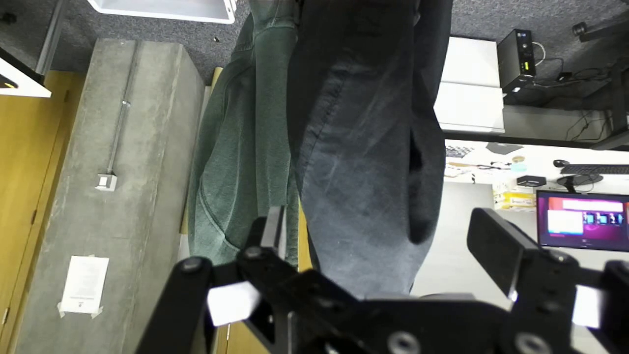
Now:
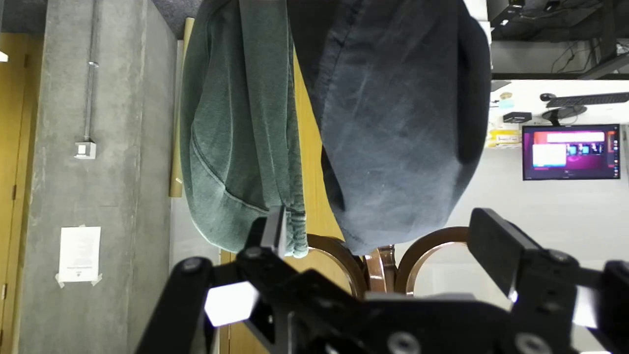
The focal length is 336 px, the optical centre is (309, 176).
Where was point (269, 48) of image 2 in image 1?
[277, 113]
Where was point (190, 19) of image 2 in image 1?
[219, 69]
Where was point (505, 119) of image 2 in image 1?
[518, 181]
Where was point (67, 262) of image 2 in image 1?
[71, 291]
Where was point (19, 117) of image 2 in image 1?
[51, 146]
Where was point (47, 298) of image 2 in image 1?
[45, 327]
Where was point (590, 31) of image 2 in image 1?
[601, 104]
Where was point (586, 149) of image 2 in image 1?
[603, 219]
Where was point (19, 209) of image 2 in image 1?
[35, 234]
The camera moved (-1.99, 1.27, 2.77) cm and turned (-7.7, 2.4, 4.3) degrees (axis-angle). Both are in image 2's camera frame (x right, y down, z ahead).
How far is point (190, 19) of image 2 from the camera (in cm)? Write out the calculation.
Match in image 1: (219, 69)
Lens distortion: small
Corrected for the turn = (219, 69) rotated by (7.7, -2.4, -4.3) degrees = (188, 23)
Shift in y = 23 − 19 = 4 px, too small to triangulate
Depth by eye ≈ 231.4 cm
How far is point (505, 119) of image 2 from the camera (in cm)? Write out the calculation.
Match in image 1: (518, 181)
Lens distortion: small
Corrected for the turn = (518, 181) rotated by (7.7, -2.4, -4.3) degrees = (499, 121)
Shift in x = 499 − 505 = -6 px, too small to triangulate
Depth by eye ≈ 234.0 cm
